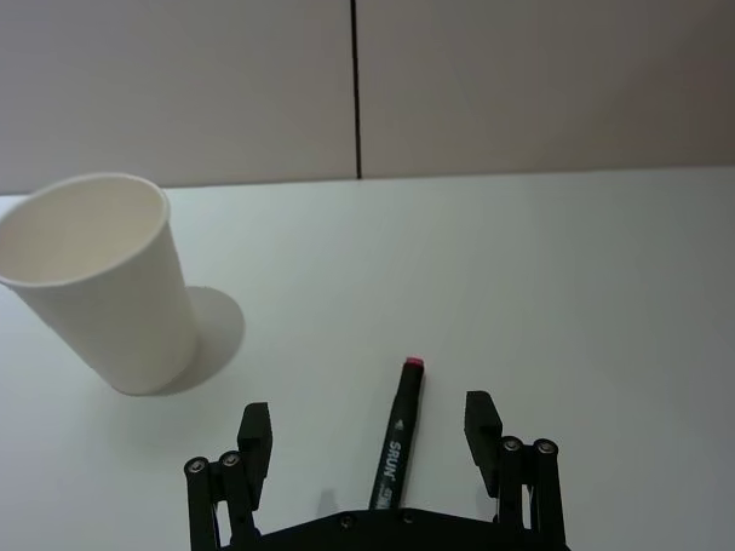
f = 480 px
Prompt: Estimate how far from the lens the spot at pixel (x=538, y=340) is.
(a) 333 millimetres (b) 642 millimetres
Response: a

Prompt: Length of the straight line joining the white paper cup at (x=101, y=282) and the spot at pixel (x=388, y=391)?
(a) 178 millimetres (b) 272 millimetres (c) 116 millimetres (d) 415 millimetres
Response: a

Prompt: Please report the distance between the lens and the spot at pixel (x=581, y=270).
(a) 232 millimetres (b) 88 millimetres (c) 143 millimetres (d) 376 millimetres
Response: d

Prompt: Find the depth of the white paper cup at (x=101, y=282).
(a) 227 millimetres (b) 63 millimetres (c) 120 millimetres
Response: a

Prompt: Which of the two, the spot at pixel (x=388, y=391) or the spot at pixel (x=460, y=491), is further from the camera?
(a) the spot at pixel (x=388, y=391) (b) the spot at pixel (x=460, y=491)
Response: a

